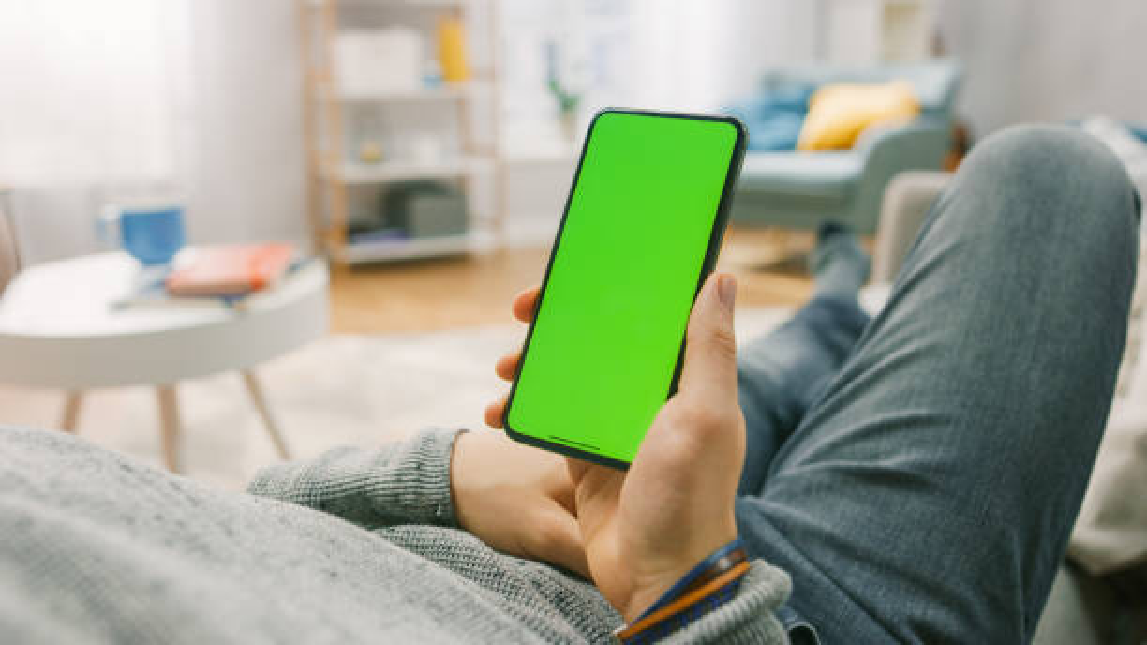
1. How far does the yellow throw pillow at pixel (853,113) sit from the orange book at pixel (229,269) (m)?
2.49 m
2. The blue mug at pixel (145,231) — depth (m)?
1.76 m
3. 2.2 m — is the orange book at pixel (229,269) closer than that to the camera? (Y/N)
Y
4. What's the distance to the yellow throw pillow at pixel (853,113) from the camera position (m)?
3.70 m
